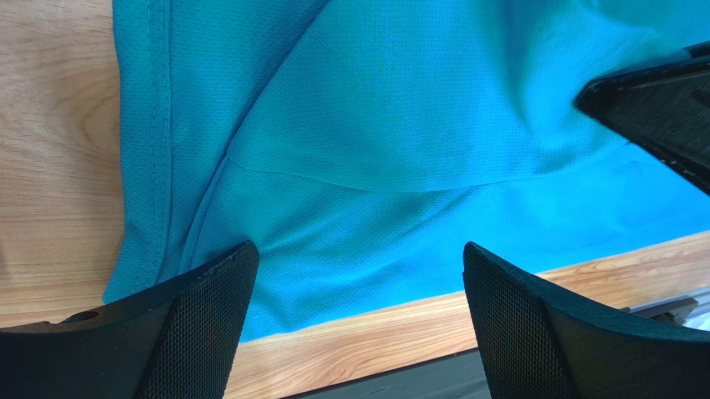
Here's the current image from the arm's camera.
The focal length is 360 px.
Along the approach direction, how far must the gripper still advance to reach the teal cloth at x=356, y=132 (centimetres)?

About 3 cm.

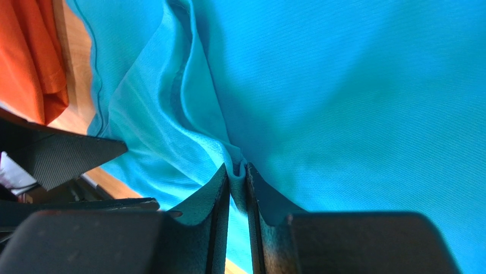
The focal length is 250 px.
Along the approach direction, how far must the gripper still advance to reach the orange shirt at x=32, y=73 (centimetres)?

About 10 cm.

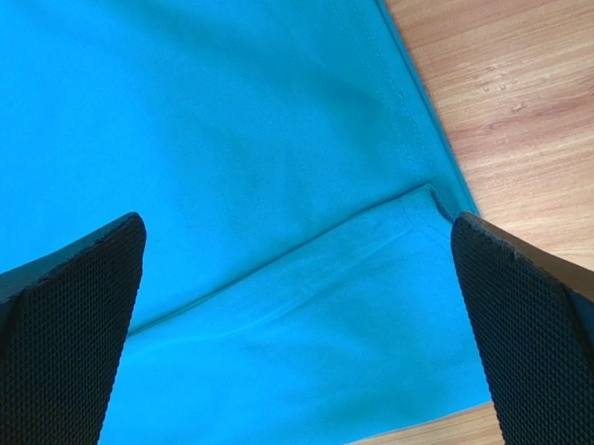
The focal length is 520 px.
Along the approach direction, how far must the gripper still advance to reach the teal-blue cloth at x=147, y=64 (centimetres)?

About 12 cm.

